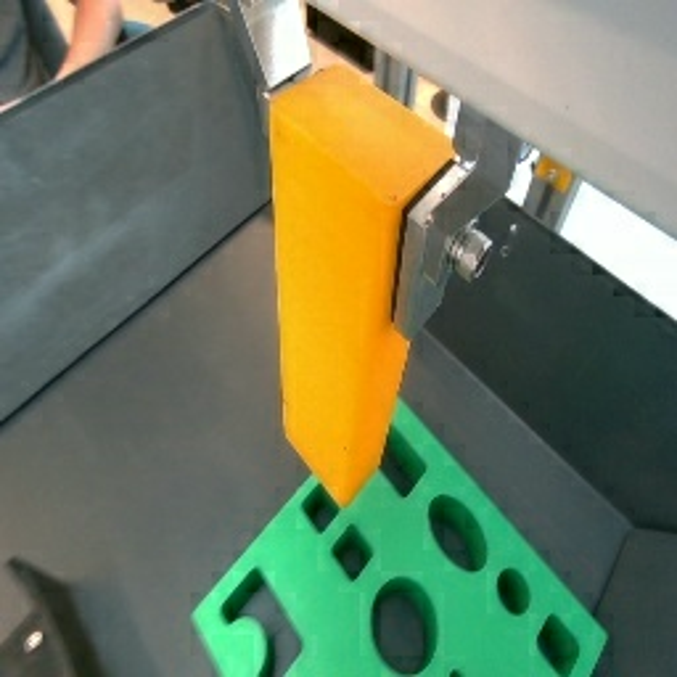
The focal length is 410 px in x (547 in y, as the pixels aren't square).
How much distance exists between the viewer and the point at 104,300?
0.500 metres

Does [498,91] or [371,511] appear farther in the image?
[371,511]

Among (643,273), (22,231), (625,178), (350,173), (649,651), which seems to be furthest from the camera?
(643,273)

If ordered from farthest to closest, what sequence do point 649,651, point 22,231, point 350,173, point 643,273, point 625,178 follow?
point 643,273
point 22,231
point 649,651
point 350,173
point 625,178

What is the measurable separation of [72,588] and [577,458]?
49.9 cm

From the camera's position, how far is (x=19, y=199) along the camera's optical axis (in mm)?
459

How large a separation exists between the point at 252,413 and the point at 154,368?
128 mm

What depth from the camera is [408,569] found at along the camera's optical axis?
337 millimetres

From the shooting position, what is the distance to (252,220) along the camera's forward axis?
0.586 m

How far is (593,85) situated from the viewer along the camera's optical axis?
0.204ft

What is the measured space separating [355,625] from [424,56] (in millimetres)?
319

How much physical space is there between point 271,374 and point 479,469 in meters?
0.240

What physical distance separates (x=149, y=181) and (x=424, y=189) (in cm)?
50.2

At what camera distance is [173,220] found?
0.537 metres

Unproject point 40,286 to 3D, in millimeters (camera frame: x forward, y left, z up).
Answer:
(470, 333, 44)

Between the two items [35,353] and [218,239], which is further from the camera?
[218,239]

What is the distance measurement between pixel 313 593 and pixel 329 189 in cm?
28.3

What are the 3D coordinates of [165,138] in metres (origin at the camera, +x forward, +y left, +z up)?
(0.532, 0.215, 0.194)

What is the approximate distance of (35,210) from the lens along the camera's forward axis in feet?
1.530

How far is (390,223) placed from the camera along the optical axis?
10.9 cm

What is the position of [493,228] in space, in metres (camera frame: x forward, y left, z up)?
(0.398, -0.157, 0.080)

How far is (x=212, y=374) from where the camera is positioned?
47.8cm

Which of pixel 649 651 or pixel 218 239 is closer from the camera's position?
pixel 649 651
